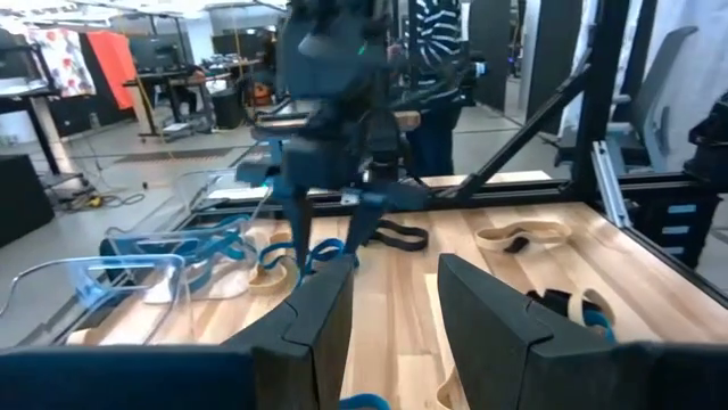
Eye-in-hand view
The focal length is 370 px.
What's the additional depth of pixel <380, 267> compared with pixel <452, 318>?
About 42.9 cm
In terms of distance to the camera, which is greater: pixel <412, 316> or pixel <27, 108>?
Pixel <27, 108>
80 cm — is pixel <676, 329> closer than that to the camera? Write 1 for yes and 0 for no.
1
How far back from the lens is pixel <143, 56>?
About 488.5 cm
Could you estimate how far pixel <160, 78> is from the camera?
About 503.2 cm
